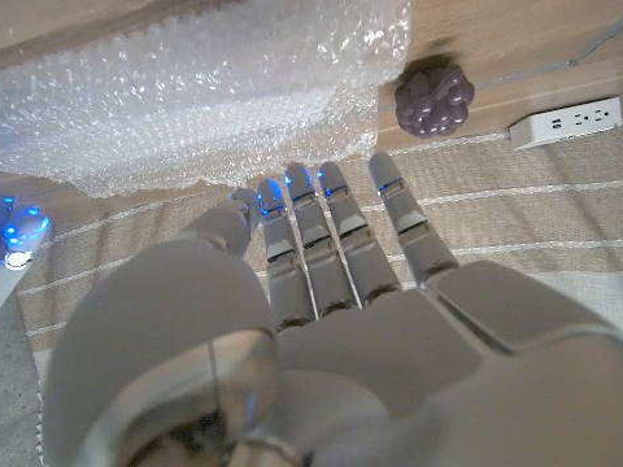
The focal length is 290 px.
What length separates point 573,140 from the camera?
57.9cm

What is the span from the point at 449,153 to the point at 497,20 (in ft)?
1.37

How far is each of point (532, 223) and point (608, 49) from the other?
0.36 m

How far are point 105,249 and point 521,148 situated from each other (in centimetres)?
100.4

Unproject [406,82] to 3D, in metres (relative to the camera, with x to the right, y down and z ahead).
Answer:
(0.093, -0.135, 0.286)

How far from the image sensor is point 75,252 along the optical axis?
0.79 meters

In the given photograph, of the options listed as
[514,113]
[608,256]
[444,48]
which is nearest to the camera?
[444,48]

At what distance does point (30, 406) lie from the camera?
83.1 centimetres

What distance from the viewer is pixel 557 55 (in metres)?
0.30

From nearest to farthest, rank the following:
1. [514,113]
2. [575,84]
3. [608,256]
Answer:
[575,84] → [514,113] → [608,256]

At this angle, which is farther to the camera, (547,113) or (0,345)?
(0,345)

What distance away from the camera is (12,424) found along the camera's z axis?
0.78 metres

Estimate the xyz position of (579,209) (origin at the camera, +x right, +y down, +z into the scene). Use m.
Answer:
(0.537, -0.044, 0.584)

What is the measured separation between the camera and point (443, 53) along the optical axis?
10.32 inches

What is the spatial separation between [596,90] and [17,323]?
1.42 m

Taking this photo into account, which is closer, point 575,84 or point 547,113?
point 575,84

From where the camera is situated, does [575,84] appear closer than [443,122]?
No

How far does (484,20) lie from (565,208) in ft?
1.76

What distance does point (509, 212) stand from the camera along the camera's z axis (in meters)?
0.61

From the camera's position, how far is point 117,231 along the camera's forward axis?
0.76 meters

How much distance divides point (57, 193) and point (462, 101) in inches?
24.39

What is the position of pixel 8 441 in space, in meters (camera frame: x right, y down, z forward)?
(-0.829, 0.524, 0.770)

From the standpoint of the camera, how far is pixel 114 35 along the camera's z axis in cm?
17.4
